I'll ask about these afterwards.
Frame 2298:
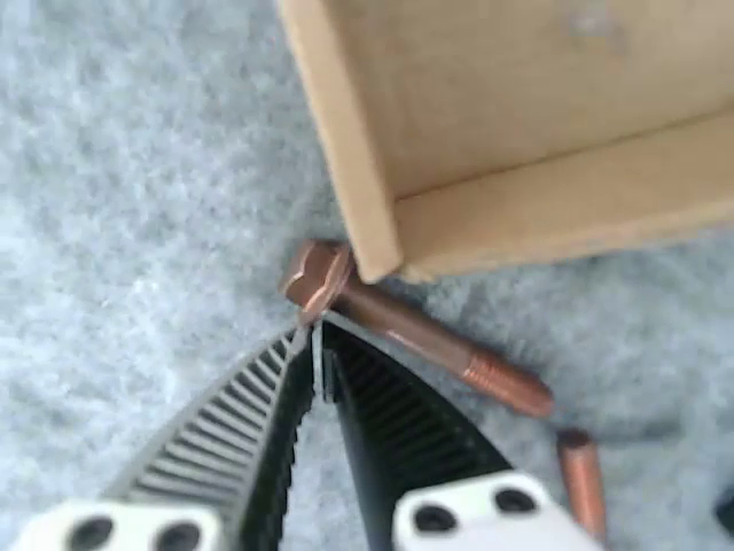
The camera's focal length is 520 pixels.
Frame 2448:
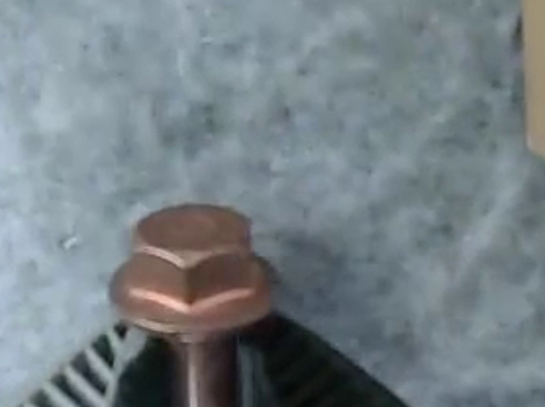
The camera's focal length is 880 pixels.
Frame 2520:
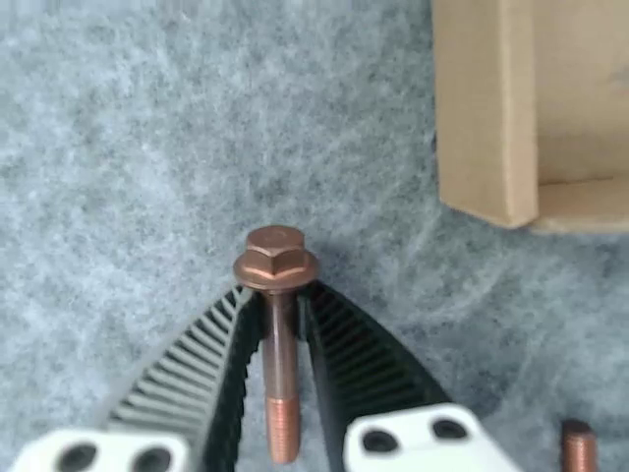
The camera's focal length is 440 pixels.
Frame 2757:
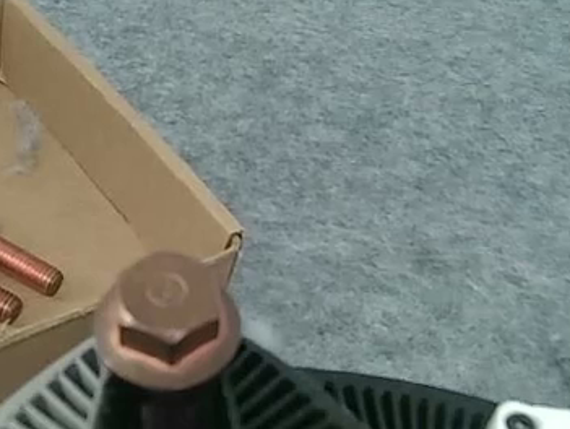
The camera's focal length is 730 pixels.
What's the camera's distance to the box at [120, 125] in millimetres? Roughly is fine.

291 mm

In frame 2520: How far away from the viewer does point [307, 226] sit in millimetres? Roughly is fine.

123 mm

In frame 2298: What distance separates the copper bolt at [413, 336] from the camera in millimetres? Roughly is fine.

122 mm

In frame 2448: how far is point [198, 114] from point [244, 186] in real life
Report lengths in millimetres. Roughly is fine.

12 mm

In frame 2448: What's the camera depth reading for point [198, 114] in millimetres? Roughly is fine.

121 mm

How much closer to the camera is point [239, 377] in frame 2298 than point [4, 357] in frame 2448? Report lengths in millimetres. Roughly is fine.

22 mm

